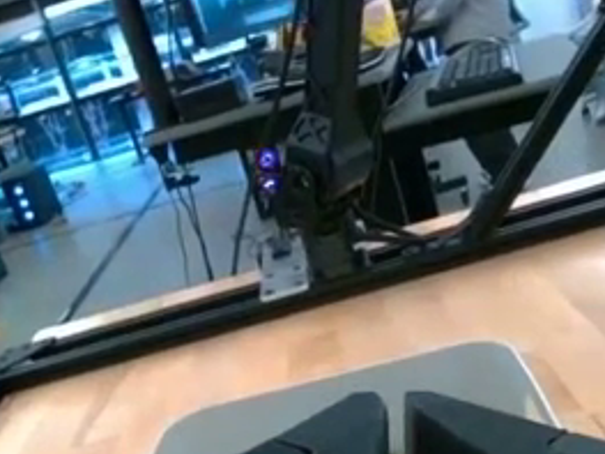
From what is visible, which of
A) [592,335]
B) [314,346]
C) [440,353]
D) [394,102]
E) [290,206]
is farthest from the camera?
[394,102]

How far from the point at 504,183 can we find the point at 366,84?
0.521 m

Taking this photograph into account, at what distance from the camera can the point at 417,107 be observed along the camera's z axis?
124.4 cm

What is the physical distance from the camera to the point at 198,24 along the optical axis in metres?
1.249

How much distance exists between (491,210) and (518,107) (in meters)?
0.490

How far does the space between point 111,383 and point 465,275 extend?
35.1cm

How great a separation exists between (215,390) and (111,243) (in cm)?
358.0

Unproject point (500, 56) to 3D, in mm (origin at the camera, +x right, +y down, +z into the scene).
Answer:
(346, -295, 1319)

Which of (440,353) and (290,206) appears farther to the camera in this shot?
(290,206)

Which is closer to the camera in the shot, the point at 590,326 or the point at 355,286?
the point at 590,326

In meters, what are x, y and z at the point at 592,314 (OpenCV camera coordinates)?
(0.220, 0.067, 0.557)

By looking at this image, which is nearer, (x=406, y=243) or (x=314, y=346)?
(x=314, y=346)

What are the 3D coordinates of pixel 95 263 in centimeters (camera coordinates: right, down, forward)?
(-105.0, 19.2, 380.5)

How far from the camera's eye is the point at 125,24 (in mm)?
1332

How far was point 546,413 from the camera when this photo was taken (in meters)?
0.319

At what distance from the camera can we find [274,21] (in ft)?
4.287

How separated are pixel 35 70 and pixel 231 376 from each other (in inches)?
167.47

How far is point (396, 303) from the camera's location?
2.252ft

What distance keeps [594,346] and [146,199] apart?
397.8 cm

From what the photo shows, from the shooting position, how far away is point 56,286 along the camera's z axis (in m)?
3.661

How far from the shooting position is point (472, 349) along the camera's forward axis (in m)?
0.395

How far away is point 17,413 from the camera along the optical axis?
69.4 centimetres

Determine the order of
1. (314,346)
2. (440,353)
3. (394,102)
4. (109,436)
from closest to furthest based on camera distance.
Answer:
(440,353) < (109,436) < (314,346) < (394,102)
